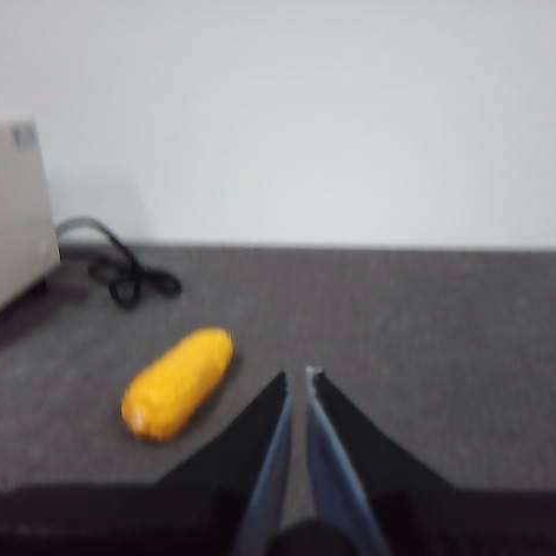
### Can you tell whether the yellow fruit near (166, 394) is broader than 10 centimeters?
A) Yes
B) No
B

